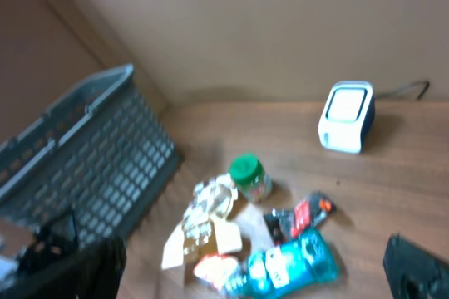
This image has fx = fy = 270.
Operator: Where does the blue mouthwash bottle sit, left or right, with respect to the gripper?
Robot: My answer: right.
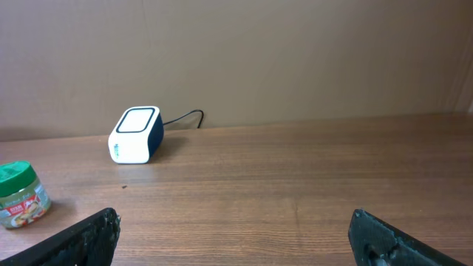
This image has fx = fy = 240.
Operator: Where does the jar sit, left or right, with respect to the gripper?
Robot: My answer: left.
